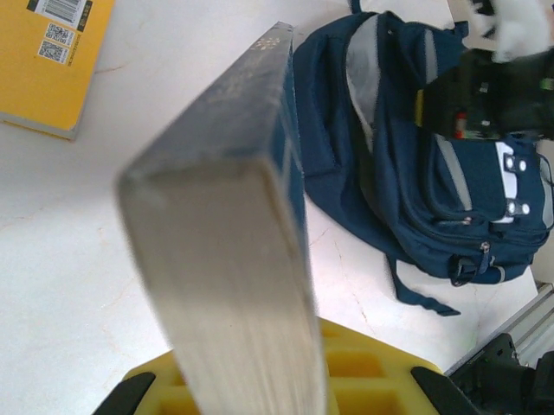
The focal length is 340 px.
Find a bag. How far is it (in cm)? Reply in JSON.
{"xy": [460, 209], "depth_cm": 36.1}
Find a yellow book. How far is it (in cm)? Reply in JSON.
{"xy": [50, 38], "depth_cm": 26.3}
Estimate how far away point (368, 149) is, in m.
0.345
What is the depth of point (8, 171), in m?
0.246
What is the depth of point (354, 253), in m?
0.406
